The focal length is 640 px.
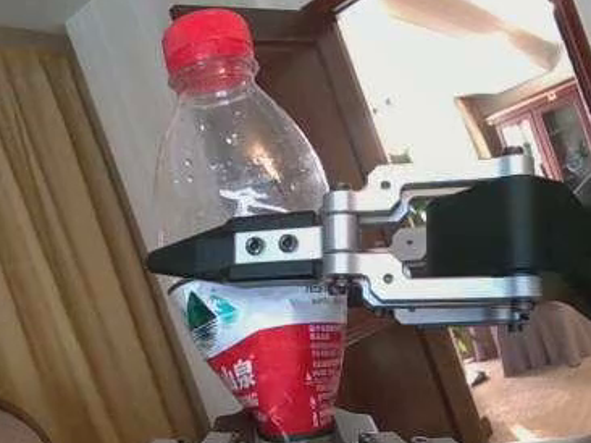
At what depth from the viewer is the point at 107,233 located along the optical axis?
2752 mm

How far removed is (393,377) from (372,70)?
1.250m

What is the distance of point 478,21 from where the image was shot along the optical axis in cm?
243.9

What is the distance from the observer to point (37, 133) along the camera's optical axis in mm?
2682

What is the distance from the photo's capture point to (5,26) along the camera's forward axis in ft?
7.573

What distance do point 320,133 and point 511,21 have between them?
77.6 centimetres

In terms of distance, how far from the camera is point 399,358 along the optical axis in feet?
7.625

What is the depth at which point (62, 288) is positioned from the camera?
249.0 centimetres

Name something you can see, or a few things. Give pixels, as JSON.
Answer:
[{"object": "bottle", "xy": [281, 346]}]

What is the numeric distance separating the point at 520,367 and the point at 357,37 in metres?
2.164

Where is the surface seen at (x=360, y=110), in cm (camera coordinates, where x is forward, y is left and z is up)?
(258.5, -25.5, 43.2)

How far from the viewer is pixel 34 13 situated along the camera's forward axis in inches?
90.47

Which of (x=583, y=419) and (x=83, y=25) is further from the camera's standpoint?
(x=583, y=419)

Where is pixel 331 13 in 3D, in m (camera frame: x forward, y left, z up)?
(2.693, -0.144, 0.841)

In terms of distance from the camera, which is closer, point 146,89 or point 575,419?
point 146,89

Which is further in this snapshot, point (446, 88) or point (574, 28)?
point (446, 88)

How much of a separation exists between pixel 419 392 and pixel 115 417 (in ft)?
3.940

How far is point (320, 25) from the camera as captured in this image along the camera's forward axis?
2.629 m
